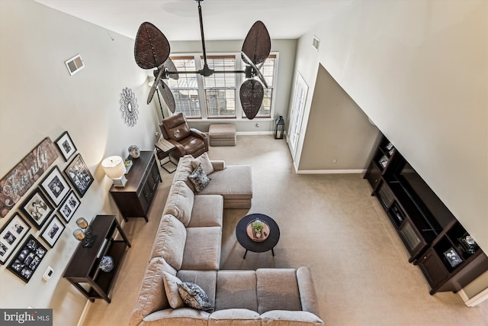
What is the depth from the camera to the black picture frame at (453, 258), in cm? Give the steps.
Opposite edges: (447, 249), (458, 265)
Real span across the line of sight ≈ 24.3 cm
Apparent span = √((458 − 447)² + (265 − 249)²) = 19 px
Focal length ≈ 230 px
Depth = focal length × real span ÷ apparent span = 230 × 24.3 ÷ 19 = 294.2 cm
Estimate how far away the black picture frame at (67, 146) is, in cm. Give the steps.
Opposite edges: (59, 135), (72, 156)
Real span across the line of sight ≈ 30.4 cm
Apparent span = √((72 − 59)² + (156 − 135)²) = 25 px
Depth = focal length × real span ÷ apparent span = 230 × 30.4 ÷ 25 = 279.7 cm
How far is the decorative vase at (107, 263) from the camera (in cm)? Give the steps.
Opposite edges: (106, 255), (106, 272)
Real span across the line of sight ≈ 23.8 cm
Apparent span = 272 − 255 = 17 px
Depth = focal length × real span ÷ apparent span = 230 × 23.8 ÷ 17 = 322.0 cm
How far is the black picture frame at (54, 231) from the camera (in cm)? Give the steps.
Opposite edges: (60, 219), (44, 242)
Real span across the line of sight ≈ 32.4 cm
Apparent span = √((60 − 44)² + (242 − 219)²) = 28 px
Depth = focal length × real span ÷ apparent span = 230 × 32.4 ÷ 28 = 266.1 cm
